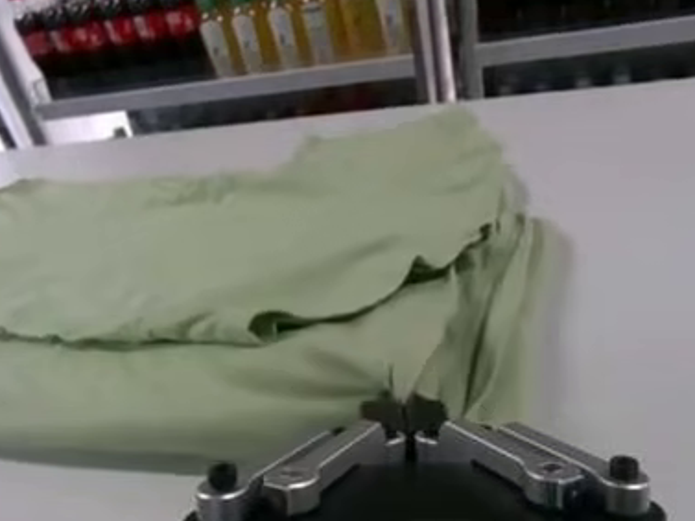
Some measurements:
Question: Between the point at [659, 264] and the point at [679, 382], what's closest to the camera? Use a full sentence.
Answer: Looking at the point at [659, 264] and the point at [679, 382], what sits nearer the lens is the point at [679, 382].

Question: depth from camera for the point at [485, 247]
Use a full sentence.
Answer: The z-distance from the camera to the point at [485, 247] is 376 mm.

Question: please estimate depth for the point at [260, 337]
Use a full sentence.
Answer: The range from the camera to the point at [260, 337] is 344 mm.

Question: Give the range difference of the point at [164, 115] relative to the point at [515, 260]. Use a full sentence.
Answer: How much farther the point at [164, 115] is than the point at [515, 260] from the camera: 1221 mm.

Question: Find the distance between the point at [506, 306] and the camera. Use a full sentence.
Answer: The z-distance from the camera to the point at [506, 306] is 320 mm.

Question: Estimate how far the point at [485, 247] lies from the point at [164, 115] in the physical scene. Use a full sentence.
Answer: From the point at [164, 115] to the point at [485, 247] it is 1361 mm.

